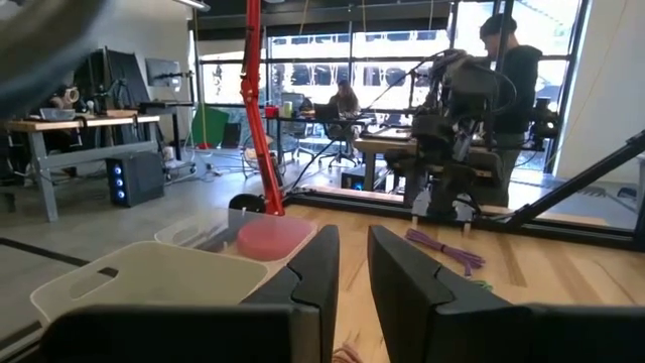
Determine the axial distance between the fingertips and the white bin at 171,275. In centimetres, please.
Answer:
24.8 centimetres
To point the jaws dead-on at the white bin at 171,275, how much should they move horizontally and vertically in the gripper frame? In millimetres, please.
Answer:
Left 204 millimetres, down 192 millimetres
